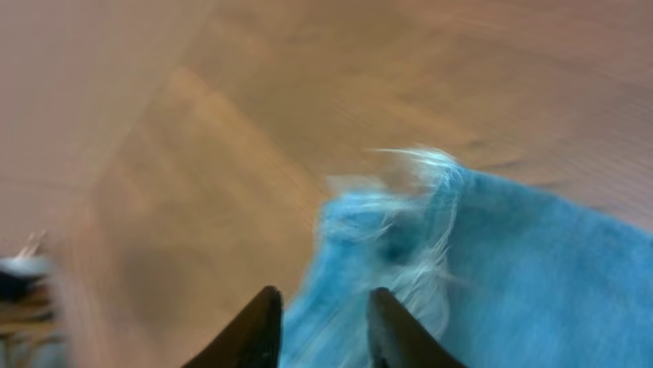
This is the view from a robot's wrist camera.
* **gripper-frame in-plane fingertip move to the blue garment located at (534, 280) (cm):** 15 right / 8 down
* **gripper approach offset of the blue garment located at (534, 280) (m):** 0.11
